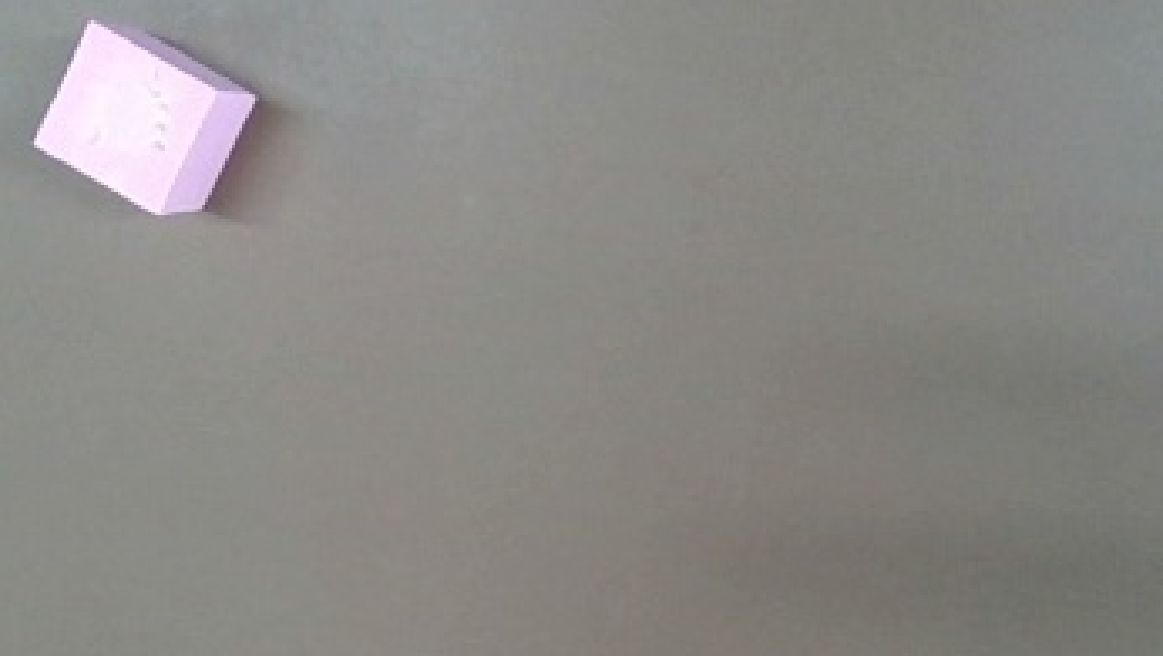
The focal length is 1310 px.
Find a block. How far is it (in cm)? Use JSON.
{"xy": [142, 119], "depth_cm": 55.2}
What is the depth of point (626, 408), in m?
0.620
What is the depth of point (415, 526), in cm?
63.8
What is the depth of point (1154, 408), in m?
0.604
